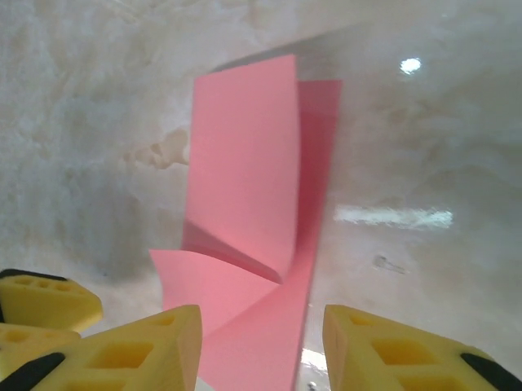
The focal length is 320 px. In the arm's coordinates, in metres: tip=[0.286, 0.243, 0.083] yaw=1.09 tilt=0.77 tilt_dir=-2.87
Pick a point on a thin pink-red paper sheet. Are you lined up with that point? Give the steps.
Thin pink-red paper sheet: pixel (263, 124)
Spot straight below the gripper: (347, 282)
Error right in the image ~ -0.044 m
Error up in the image ~ 0.084 m
Image right, in the arm's axes = (cos(yaw), sin(yaw)) = (cos(1.09), sin(1.09)) = (0.462, 0.887)
Image up, in the arm's axes = (-sin(yaw), cos(yaw)) = (-0.887, 0.462)
Move = error right * image right + error up * image up = -0.044 * (0.462, 0.887) + 0.084 * (-0.887, 0.462) = (-0.095, 0.000) m
Target = tip + move = (0.286, 0.243) + (-0.095, 0.000) = (0.191, 0.243) m
Length of the move = sqrt((-0.095)**2 + 0.000**2) = 0.095 m
Lined up (within 0.02 m)? 0.095 >= 0.02, so no
